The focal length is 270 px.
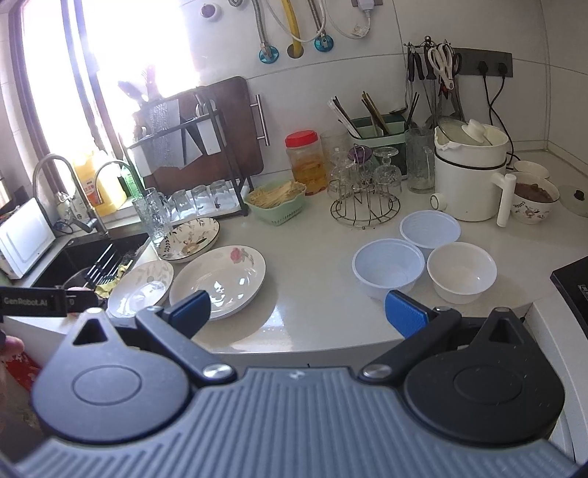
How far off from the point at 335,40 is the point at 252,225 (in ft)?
1.844

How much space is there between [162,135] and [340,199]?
503 millimetres

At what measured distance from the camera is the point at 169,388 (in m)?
0.046

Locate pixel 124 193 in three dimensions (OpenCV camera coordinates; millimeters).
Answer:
(-773, -151, 1031)

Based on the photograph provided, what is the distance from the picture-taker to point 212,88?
68.1cm

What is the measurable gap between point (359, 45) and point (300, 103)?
0.247 meters

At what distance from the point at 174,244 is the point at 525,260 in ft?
2.725

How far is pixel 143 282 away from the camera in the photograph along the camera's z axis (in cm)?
57.6

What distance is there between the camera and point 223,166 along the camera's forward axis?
768 millimetres

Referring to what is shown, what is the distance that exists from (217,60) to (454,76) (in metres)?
0.668

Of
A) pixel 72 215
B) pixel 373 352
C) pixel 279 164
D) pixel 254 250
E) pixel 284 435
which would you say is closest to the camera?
pixel 284 435

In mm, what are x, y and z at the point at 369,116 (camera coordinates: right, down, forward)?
(209, -322, 730)

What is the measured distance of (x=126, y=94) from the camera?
55.6 cm

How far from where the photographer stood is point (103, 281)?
0.772m

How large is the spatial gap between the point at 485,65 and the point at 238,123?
794 millimetres

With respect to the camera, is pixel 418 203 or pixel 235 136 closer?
pixel 418 203

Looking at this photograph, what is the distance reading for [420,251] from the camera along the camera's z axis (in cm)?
44.5

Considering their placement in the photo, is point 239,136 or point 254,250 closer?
point 254,250

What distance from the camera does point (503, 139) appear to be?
44.3 cm

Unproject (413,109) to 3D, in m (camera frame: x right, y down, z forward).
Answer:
(0.305, -0.311, 0.627)

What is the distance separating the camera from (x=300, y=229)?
63.8cm

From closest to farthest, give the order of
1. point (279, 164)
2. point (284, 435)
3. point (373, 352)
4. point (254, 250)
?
point (284, 435) → point (373, 352) → point (254, 250) → point (279, 164)

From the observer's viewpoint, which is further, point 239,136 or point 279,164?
point 279,164
